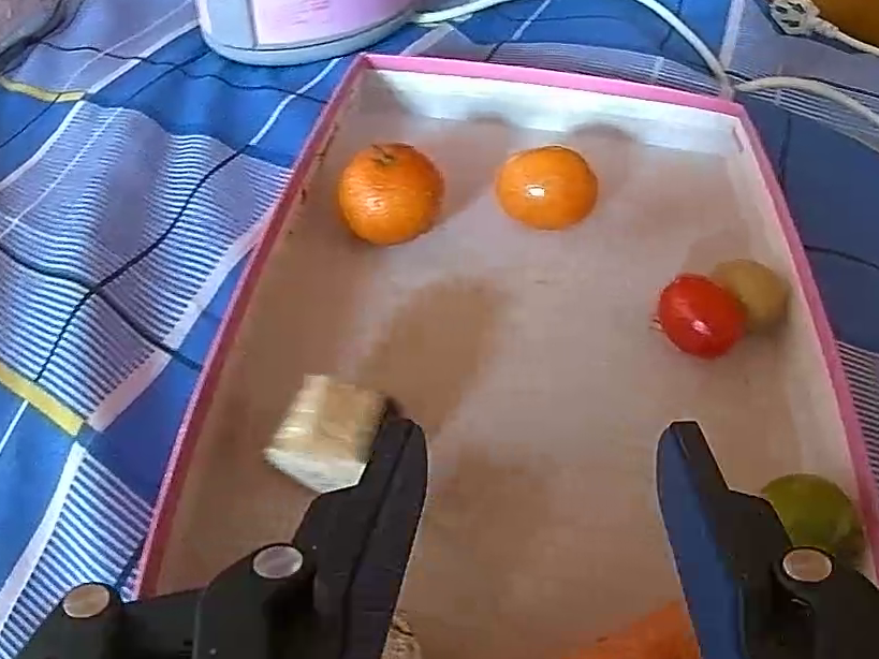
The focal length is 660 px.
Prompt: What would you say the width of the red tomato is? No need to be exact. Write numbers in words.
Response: Thirty-one millimetres.

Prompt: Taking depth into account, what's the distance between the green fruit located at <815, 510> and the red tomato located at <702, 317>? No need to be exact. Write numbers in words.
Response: Seventy-eight millimetres.

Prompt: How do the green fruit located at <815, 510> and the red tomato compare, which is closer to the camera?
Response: The green fruit.

